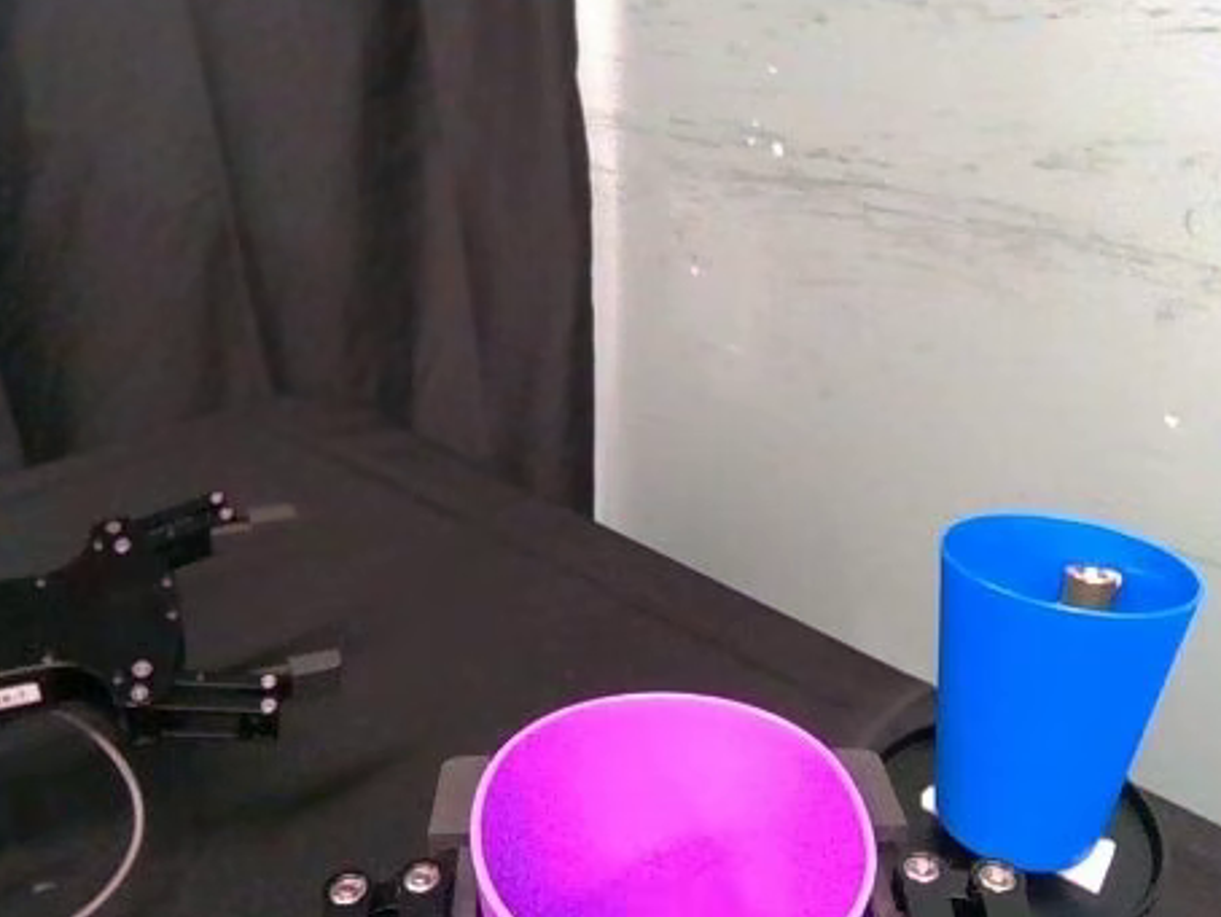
the blue cup @ column 1047, row 684 tip-to-tip length (inches) = 3.8
closest between the purple cup @ column 671, row 845 and the blue cup @ column 1047, row 684 = purple cup
